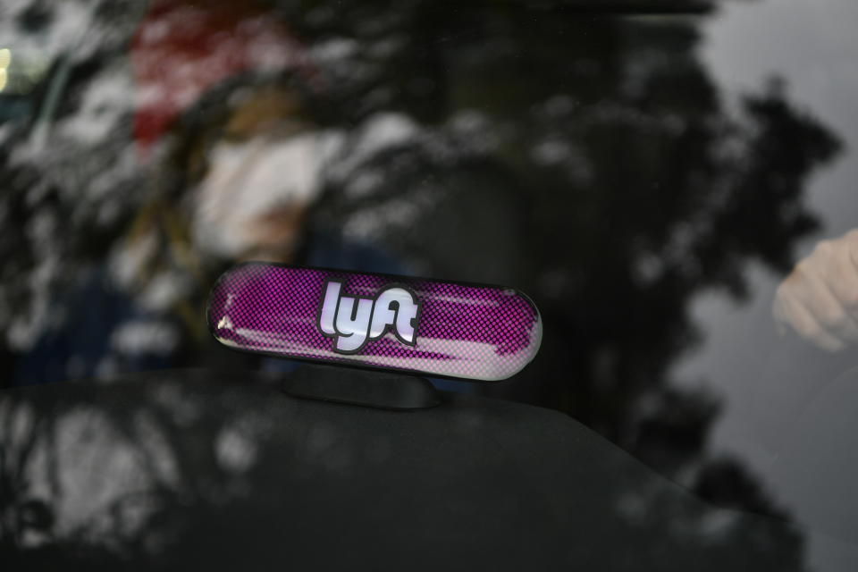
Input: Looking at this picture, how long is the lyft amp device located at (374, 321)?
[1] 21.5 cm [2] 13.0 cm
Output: [1]
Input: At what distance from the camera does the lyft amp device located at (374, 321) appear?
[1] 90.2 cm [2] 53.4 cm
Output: [1]
